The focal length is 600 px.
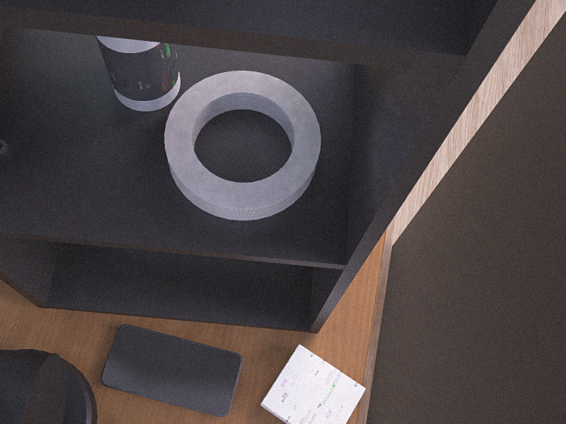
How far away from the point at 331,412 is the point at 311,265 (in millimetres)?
246

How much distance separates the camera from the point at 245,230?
44.3 centimetres

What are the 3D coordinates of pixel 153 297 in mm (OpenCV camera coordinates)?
(-144, 96, 670)

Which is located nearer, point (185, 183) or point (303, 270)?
point (185, 183)

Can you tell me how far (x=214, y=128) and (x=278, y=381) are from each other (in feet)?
0.96

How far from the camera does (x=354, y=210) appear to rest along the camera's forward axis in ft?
1.40

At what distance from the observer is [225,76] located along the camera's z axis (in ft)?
1.52

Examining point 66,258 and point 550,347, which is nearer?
point 550,347

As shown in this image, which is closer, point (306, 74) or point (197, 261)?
point (306, 74)

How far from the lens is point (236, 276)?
0.69 meters

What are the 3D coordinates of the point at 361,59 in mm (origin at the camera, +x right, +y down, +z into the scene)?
(28, -55, 214)

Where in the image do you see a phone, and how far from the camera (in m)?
[172, 370], 0.644 m

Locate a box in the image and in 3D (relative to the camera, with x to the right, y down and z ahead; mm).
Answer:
(312, 391), at (31, 188, 629)

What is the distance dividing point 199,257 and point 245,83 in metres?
0.28

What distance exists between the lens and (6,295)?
0.67m

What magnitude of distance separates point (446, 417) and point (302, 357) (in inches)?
15.01

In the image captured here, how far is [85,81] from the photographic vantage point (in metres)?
0.48

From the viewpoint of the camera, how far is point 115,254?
2.249 ft

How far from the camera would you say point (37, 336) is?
0.66m
